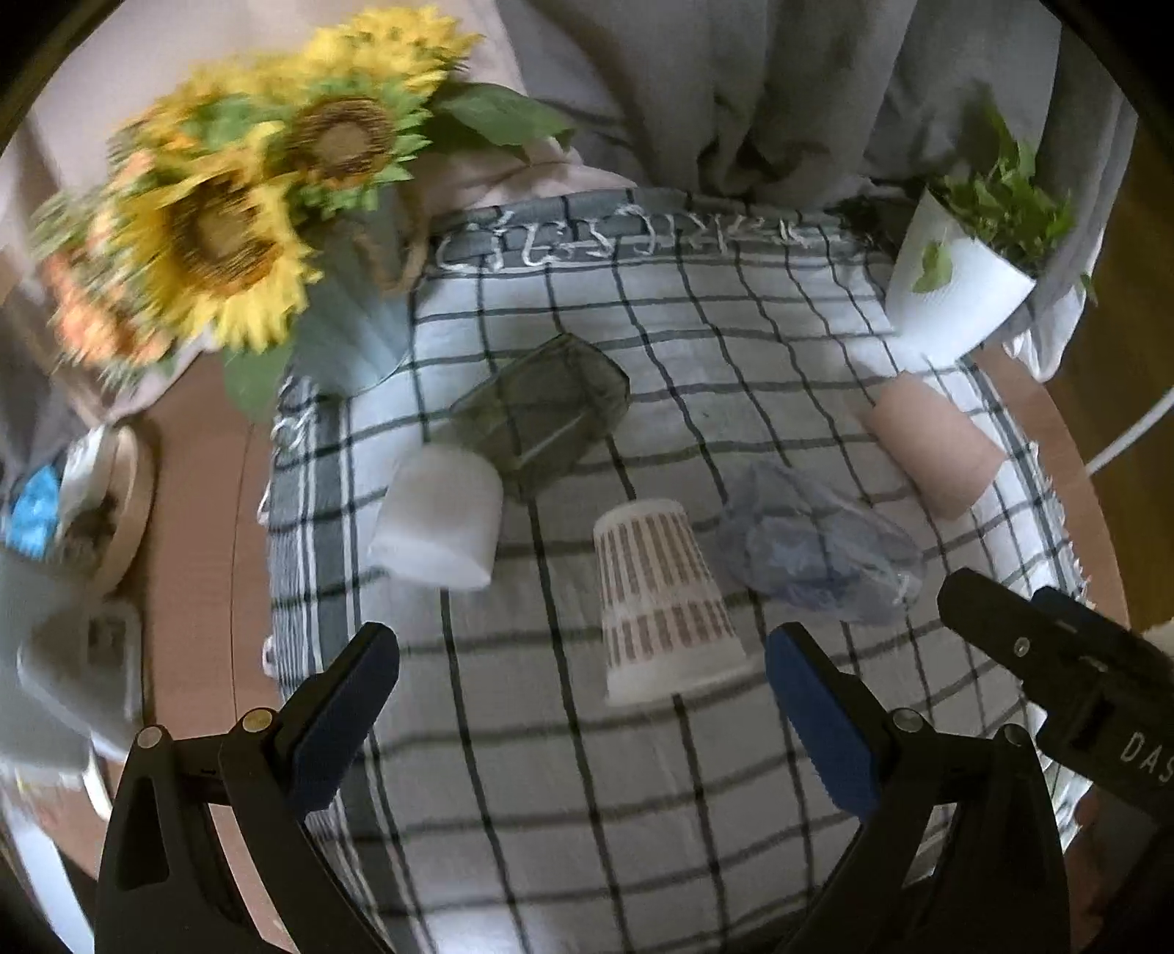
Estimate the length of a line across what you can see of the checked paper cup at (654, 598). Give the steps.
Physical size: about 5.7 cm
Endpoints: (602, 613), (715, 581)
Size in pixels = sqrt((715 - 602)^2 + (613 - 581)^2) = 117 px
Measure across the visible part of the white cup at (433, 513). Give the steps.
Physical size: about 6.4 cm
Endpoints: (381, 504), (499, 526)
Size in pixels = sqrt((499 - 381)^2 + (526 - 504)^2) = 120 px
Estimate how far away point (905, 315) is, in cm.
35.2
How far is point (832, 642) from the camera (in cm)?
24.7
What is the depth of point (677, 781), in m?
0.215
